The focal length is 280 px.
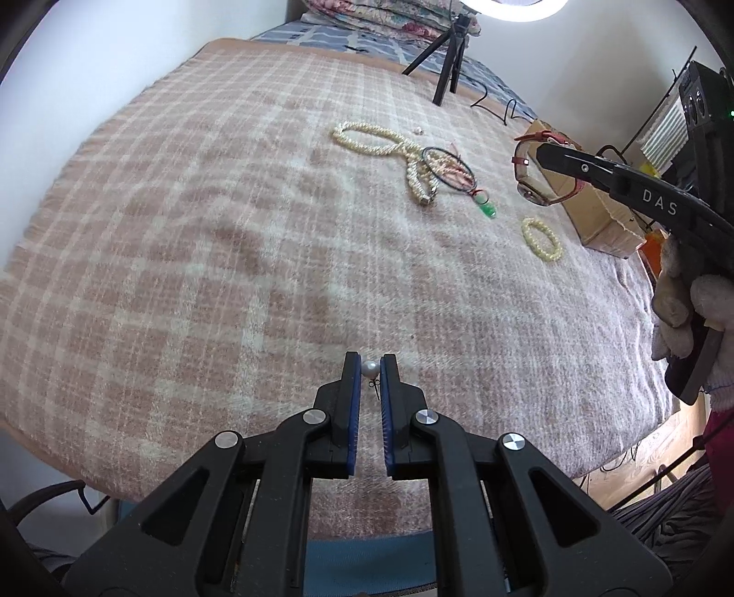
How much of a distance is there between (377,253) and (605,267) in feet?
1.215

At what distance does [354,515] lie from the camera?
0.118m

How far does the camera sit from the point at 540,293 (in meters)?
0.236

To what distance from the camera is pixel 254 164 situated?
0.218 m

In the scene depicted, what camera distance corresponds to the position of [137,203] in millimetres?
169

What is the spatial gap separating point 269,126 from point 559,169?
27.1 cm

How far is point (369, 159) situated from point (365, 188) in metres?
0.047

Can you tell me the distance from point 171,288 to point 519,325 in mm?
262

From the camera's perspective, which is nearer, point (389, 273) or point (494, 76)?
point (389, 273)

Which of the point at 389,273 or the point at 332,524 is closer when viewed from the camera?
the point at 332,524

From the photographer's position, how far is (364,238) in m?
0.211

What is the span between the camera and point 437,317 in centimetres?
19.4

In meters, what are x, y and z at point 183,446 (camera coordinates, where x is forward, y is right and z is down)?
(0.113, -0.101, 0.086)

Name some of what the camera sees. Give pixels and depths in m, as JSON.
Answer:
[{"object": "pearl earring", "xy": [369, 368], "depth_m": 0.122}, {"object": "bed", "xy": [230, 230], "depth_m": 0.183}]

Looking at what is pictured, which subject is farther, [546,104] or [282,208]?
[546,104]

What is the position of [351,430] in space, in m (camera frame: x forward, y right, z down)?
(0.074, -0.005, 0.040)

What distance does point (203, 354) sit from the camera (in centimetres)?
14.2

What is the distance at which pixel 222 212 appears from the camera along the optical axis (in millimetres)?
187
